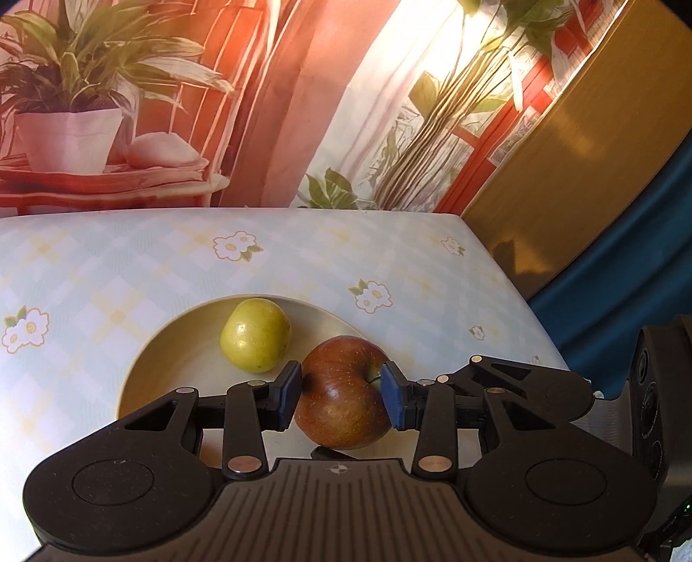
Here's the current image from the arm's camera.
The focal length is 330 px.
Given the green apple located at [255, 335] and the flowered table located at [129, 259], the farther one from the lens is the flowered table.
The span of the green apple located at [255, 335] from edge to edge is 0.04 metres.
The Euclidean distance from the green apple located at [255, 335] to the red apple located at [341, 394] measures 0.07 metres.
